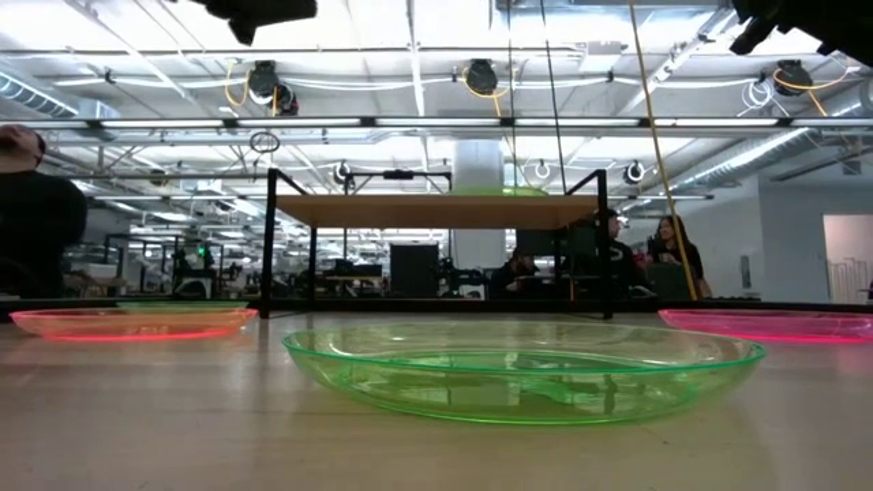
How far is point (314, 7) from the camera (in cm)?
45.6
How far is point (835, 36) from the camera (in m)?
0.401
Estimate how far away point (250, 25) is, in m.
0.465
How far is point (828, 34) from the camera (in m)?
0.404
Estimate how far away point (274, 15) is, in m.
0.453
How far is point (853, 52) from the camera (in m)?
0.404
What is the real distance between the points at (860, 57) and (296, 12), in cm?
53.4
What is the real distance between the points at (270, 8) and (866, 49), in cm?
55.6
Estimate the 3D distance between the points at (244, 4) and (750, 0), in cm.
48.8
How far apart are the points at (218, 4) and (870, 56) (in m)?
0.615
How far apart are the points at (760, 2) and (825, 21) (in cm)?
6.0
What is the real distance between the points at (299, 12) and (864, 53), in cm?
52.9
